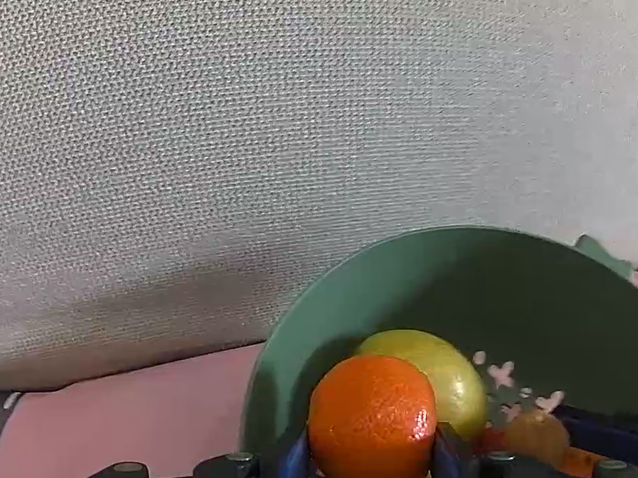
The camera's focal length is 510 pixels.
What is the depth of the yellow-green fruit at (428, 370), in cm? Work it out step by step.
Actual size ≈ 5.7 cm
Opposite edges: (382, 332), (485, 416)
Apparent size = √((485 − 382)² + (416 − 332)²) = 133 px
Depth = focal length × actual size / apparent size = 510 × 5.7 / 133 = 21.9 cm
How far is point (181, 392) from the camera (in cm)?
24.8
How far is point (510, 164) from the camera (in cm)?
25.6
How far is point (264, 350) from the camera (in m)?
0.170
